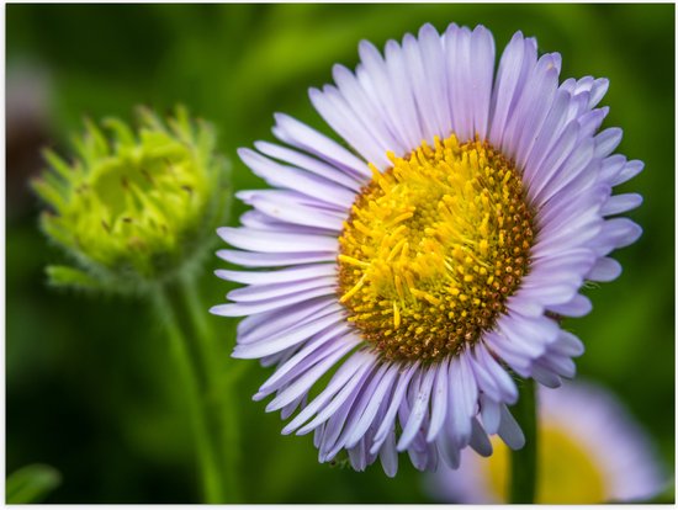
1. What's the camera depth reading for the green flower bud in mm?
162 mm
2. From this vantage point, how far off is the purple daisy flower at column 427, row 245 in mm?
147 mm
3. What's the z-distance of the hairy stem at column 192, row 396 from the camera in mm?
170 mm
